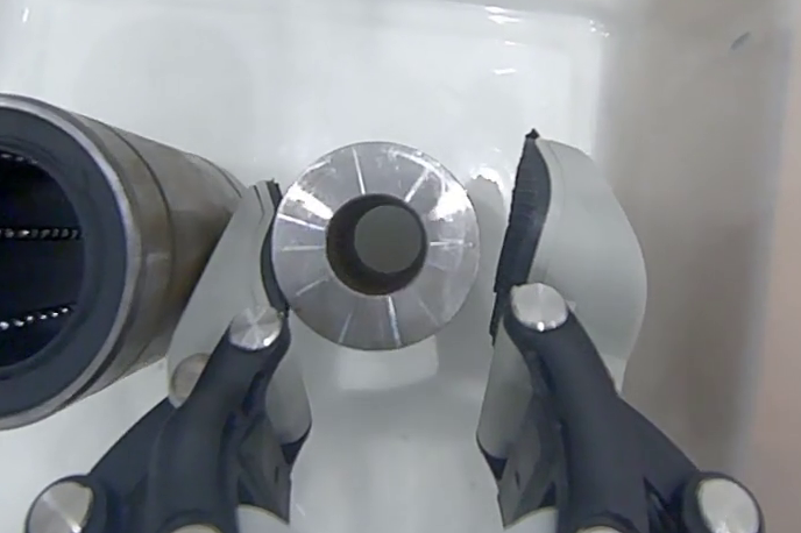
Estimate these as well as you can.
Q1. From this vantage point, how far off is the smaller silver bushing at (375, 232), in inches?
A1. Approximately 3.9 inches.

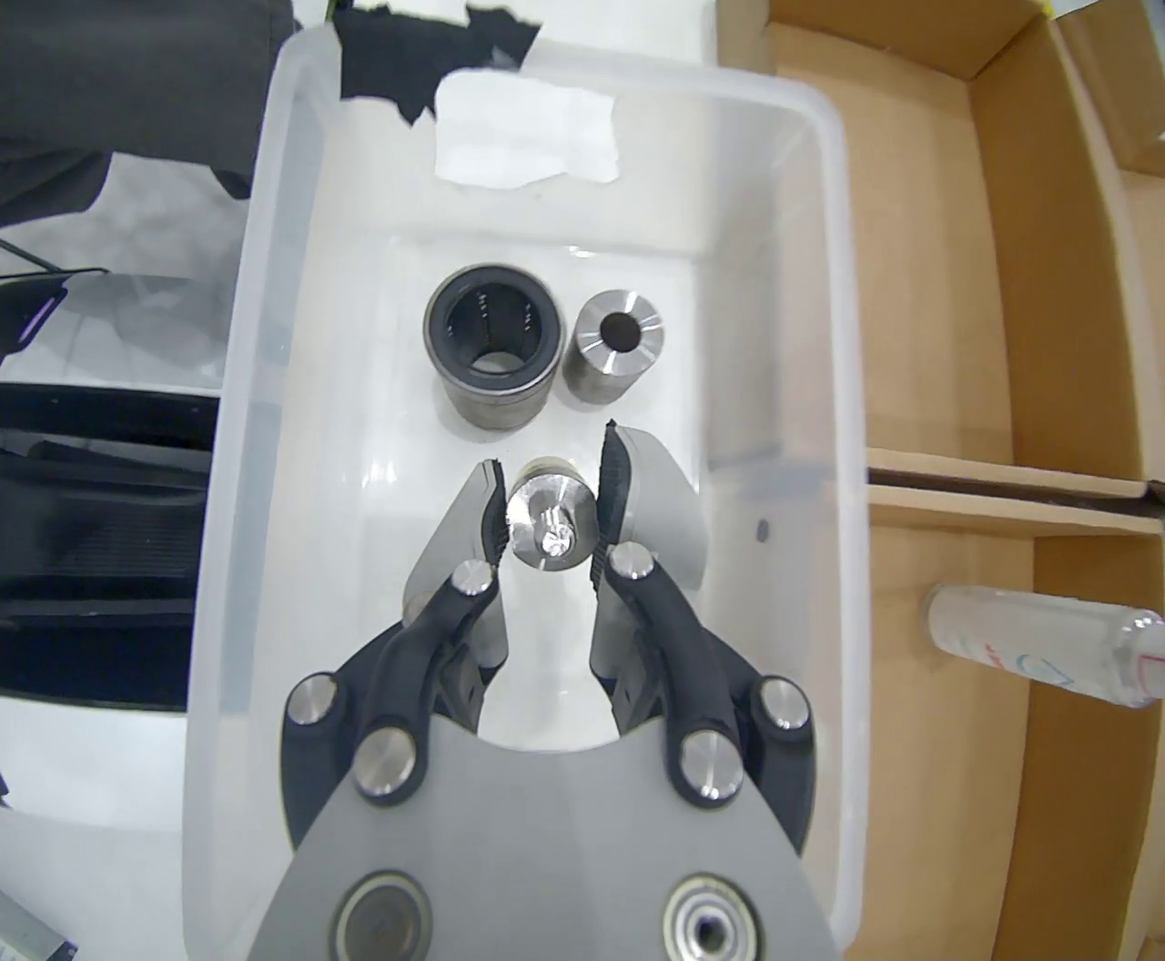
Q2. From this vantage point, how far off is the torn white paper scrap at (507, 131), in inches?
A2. Approximately 6.6 inches.

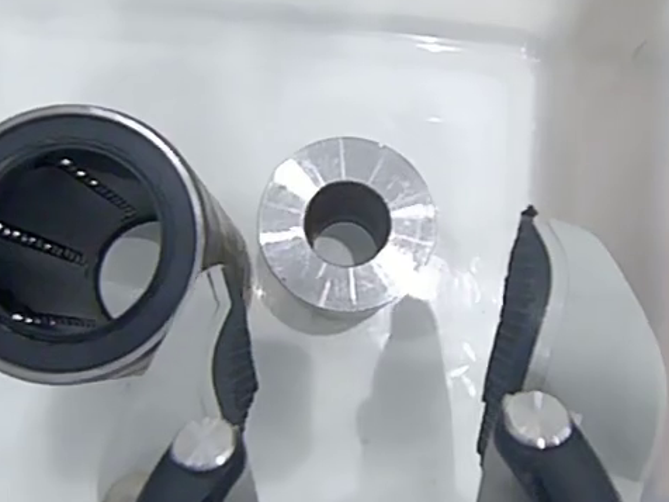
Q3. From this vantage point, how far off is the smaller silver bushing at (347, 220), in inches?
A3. Approximately 6.2 inches.

